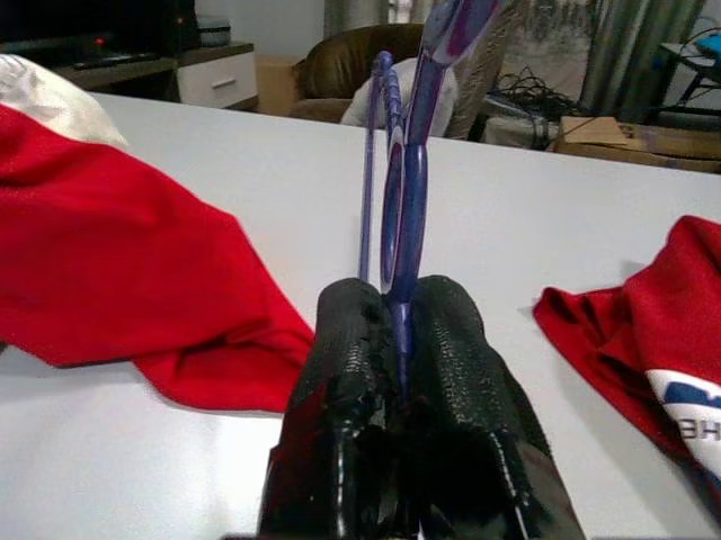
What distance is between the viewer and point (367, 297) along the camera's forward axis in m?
0.088

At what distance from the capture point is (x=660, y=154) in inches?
46.66

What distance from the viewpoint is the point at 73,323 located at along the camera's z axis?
0.248 metres

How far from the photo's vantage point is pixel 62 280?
0.246 meters

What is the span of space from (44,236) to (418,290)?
23.1cm

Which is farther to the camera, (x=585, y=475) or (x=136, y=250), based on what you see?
(x=136, y=250)

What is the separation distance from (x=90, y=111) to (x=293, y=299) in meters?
0.270

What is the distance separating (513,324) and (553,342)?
27 millimetres

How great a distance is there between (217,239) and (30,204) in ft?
0.307

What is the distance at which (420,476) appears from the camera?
0.211 feet

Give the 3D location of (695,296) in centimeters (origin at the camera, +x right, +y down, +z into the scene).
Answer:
(18.2, 1.6, 24.7)

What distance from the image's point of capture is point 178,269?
253 mm

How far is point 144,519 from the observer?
184 mm

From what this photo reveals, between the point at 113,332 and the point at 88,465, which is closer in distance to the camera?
the point at 88,465

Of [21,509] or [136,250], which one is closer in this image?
[21,509]

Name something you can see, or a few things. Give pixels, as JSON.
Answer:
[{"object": "hanger", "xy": [407, 191]}]

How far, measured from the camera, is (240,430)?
0.726ft

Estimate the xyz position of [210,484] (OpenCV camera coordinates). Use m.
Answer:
(-0.062, 0.093, 0.198)
